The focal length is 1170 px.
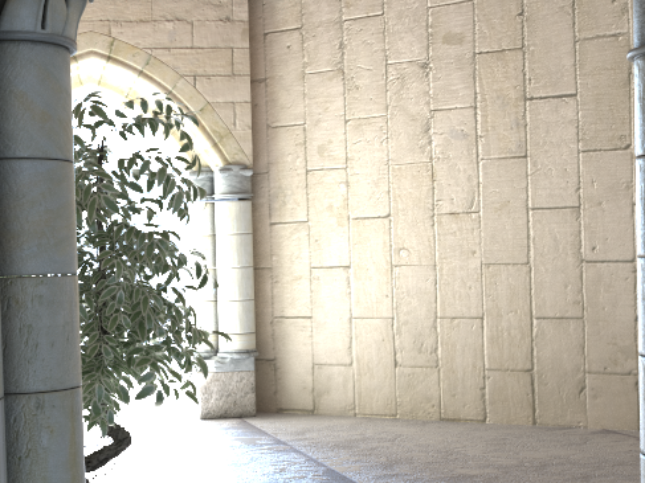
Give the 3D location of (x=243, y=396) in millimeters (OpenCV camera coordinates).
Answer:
(-553, 1082, 8144)

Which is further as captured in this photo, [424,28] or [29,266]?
[424,28]

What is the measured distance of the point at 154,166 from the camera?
992 cm

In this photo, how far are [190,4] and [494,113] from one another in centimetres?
221

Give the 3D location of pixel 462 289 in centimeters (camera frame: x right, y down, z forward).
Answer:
(90, 31, 775)

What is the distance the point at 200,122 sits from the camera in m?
8.15

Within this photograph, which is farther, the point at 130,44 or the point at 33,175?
the point at 130,44

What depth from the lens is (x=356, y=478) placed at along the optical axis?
18.9ft

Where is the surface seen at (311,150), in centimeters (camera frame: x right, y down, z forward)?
(-8, -63, 826)

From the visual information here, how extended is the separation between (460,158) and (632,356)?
165 cm

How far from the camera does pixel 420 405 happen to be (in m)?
7.88

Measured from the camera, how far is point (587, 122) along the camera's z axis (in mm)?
7387

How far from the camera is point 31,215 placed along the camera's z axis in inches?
89.5

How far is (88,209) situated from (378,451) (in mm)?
3582

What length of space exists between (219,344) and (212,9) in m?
2.33

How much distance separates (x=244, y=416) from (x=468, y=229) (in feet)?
6.58

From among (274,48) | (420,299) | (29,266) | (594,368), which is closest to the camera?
(29,266)

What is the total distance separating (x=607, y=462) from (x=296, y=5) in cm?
390

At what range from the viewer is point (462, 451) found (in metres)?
6.53

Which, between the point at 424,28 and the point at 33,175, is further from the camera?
the point at 424,28

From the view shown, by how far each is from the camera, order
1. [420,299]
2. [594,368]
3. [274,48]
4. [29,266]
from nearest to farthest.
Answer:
[29,266], [594,368], [420,299], [274,48]

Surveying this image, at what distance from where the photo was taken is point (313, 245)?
27.1ft

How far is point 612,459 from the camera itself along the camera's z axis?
20.4 feet
